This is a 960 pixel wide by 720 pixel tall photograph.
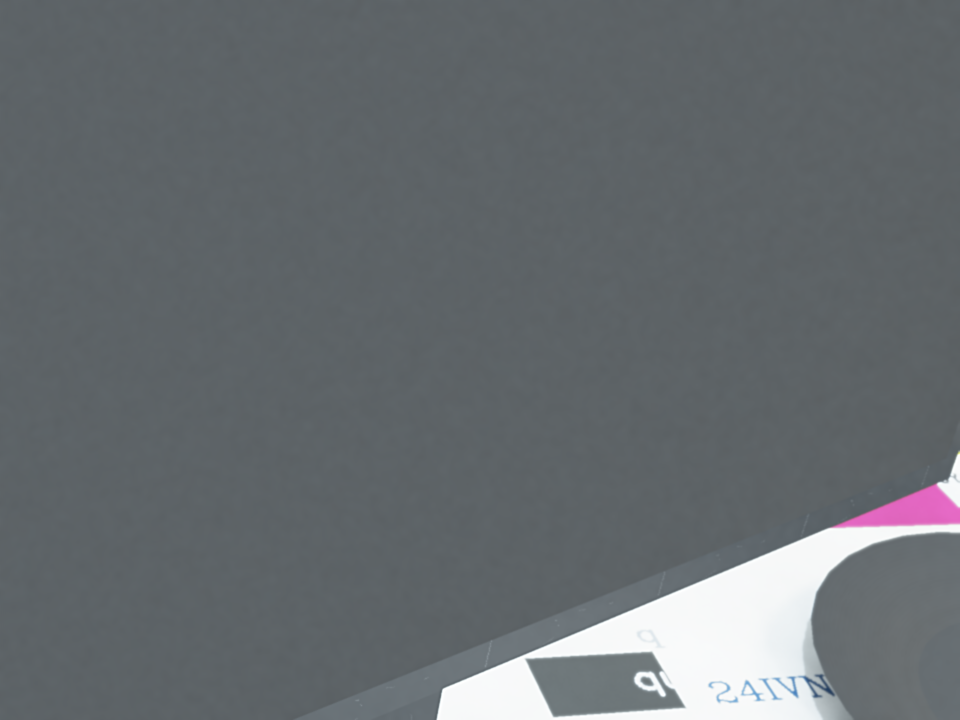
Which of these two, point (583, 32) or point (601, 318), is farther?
point (601, 318)

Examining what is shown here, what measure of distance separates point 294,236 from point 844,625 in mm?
468

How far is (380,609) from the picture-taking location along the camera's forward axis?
1.209 feet

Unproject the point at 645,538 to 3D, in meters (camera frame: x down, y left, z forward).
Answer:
(0.049, -0.046, 0.433)

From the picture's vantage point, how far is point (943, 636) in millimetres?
723

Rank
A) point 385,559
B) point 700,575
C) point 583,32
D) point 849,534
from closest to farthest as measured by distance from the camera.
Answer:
point 583,32, point 385,559, point 700,575, point 849,534

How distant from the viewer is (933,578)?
2.468ft

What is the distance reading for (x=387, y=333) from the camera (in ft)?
1.08

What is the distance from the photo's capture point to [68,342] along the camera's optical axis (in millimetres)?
275

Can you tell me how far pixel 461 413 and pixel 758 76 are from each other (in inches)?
4.25

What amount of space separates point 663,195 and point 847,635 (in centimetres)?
38.0

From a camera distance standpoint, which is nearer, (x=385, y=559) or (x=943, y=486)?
(x=385, y=559)

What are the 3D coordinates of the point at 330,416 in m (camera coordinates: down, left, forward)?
(0.012, 0.031, 0.328)

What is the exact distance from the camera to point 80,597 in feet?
1.00

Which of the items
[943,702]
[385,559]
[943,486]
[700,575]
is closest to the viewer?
[385,559]

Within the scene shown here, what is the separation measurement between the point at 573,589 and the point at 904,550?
15.28 inches

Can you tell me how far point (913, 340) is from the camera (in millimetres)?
485

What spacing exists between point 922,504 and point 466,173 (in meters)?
0.58

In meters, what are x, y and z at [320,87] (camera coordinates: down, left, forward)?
(-0.050, 0.029, 0.287)

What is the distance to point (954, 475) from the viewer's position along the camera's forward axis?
2.875 ft

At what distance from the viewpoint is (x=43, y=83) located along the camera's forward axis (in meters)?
0.25

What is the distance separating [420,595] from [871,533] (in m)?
0.48

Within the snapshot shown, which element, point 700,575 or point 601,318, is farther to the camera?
point 700,575
